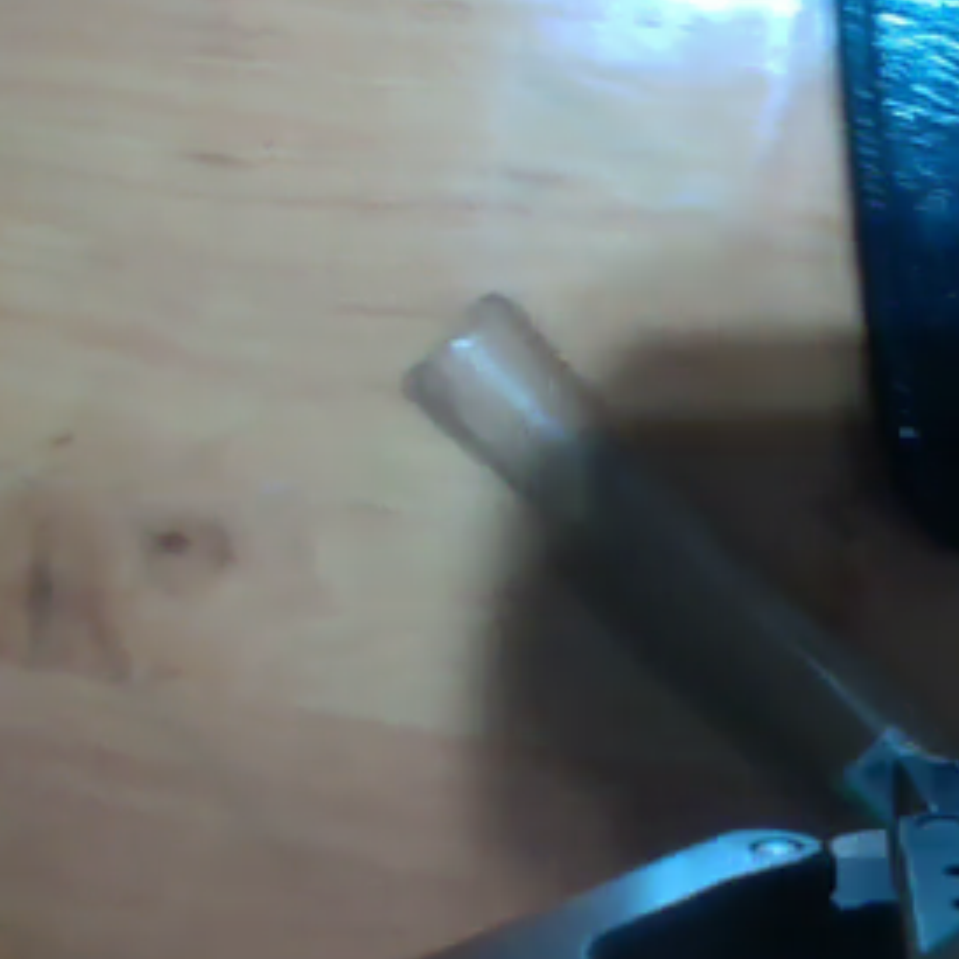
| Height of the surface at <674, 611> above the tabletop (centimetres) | 2.2 |
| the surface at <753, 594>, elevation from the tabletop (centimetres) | 2.0 |
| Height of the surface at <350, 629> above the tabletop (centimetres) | 0.0 |
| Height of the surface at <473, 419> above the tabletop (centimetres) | 2.3 |
